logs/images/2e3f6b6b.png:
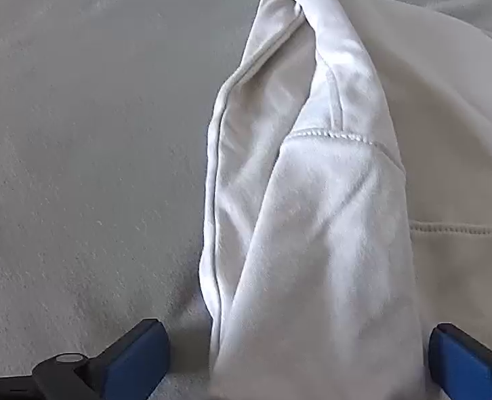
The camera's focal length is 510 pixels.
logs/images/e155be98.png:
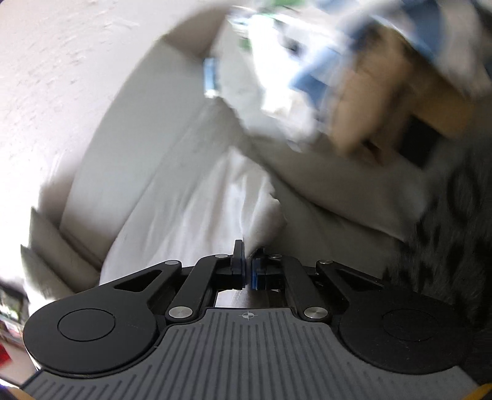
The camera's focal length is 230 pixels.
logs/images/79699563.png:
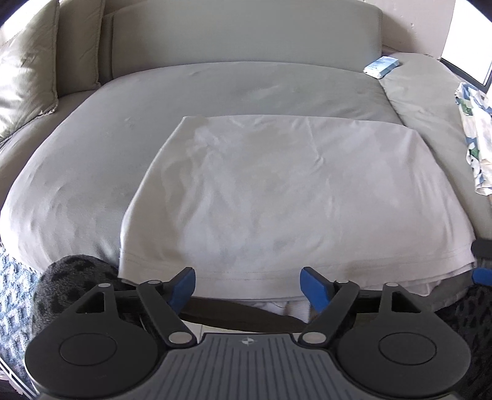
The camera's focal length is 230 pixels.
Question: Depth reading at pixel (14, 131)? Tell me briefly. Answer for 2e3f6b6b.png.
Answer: Maybe 213 mm.

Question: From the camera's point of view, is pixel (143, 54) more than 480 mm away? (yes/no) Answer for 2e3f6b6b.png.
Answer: no

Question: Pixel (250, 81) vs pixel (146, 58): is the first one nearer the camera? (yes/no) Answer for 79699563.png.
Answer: yes

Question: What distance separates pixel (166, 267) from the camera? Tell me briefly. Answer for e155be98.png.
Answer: Roughly 83 mm from the viewpoint.

